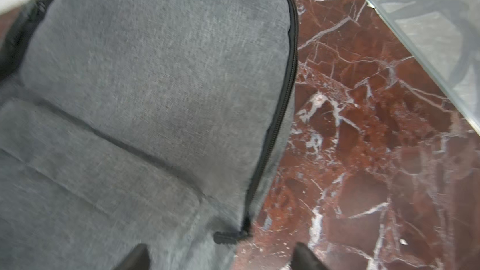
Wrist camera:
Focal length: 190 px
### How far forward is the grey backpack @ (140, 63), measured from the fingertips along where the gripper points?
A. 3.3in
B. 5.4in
B

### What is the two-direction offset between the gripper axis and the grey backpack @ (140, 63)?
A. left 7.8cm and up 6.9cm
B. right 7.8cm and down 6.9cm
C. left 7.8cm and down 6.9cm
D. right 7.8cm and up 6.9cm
A

